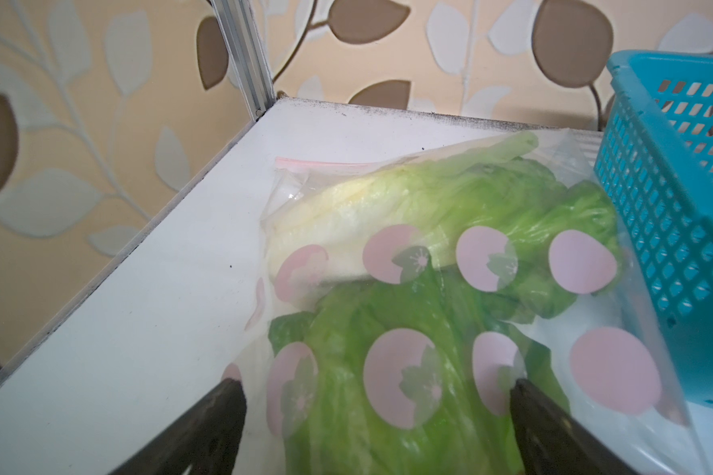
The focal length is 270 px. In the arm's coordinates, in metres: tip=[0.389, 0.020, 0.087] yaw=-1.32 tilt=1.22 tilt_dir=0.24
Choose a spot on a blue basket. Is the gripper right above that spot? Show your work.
Blue basket: at (659, 209)
Where the gripper would land: (373, 435)
Error right in the picture ~ 0.170 m
Error up in the picture ~ 0.092 m
Picture right, in the arm's axes = (cos(yaw), sin(yaw)) = (cos(-1.32), sin(-1.32)) = (0.248, -0.969)
Picture up, in the arm's axes = (-sin(yaw), cos(yaw)) = (0.969, 0.248)
Move = error right * picture right + error up * picture up = 0.170 * (0.248, -0.969) + 0.092 * (0.969, 0.248) = (0.131, -0.142) m
New position = tip + move = (0.389, 0.020) + (0.131, -0.142) = (0.520, -0.122) m
Distance to move = sqrt(0.131**2 + (-0.142)**2) = 0.193 m
Lined up (within 0.02 m)? 0.193 >= 0.02, so no
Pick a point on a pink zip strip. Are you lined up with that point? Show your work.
Pink zip strip: at (326, 163)
Where the gripper would land: (373, 435)
Error right in the picture ~ -0.055 m
Error up in the picture ~ 0.243 m
Picture right, in the arm's axes = (cos(yaw), sin(yaw)) = (cos(-1.32), sin(-1.32)) = (0.248, -0.969)
Picture up, in the arm's axes = (-sin(yaw), cos(yaw)) = (0.969, 0.248)
Move = error right * picture right + error up * picture up = -0.055 * (0.248, -0.969) + 0.243 * (0.969, 0.248) = (0.222, 0.114) m
New position = tip + move = (0.389, 0.020) + (0.222, 0.114) = (0.611, 0.134) m
Distance to move = sqrt(0.222**2 + 0.114**2) = 0.250 m
Lined up (within 0.02 m)? 0.250 >= 0.02, so no
